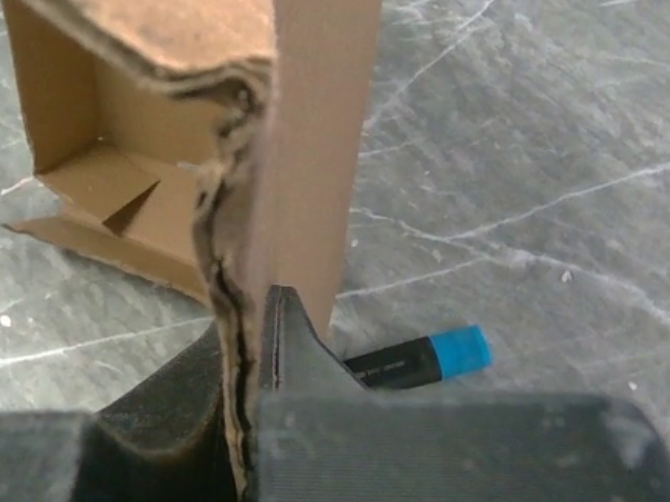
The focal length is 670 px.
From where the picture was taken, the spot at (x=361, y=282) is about 17 in away.
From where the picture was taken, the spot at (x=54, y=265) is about 17 in away.
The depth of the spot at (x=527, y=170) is 19 in.
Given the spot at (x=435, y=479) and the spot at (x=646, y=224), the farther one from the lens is the spot at (x=646, y=224).
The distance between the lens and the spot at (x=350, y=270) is 17 in.
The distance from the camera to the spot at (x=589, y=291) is 18 in.
